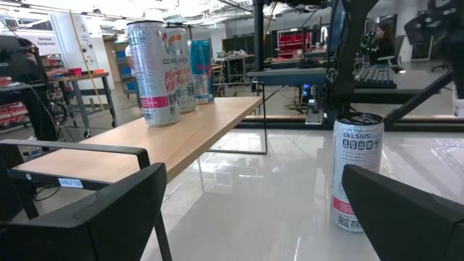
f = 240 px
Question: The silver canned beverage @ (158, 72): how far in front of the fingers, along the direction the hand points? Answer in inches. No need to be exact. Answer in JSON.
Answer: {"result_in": 10}

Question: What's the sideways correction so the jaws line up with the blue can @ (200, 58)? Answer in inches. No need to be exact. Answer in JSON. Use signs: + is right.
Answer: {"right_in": -3}

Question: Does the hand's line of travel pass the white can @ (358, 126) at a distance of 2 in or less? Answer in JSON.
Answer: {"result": false}

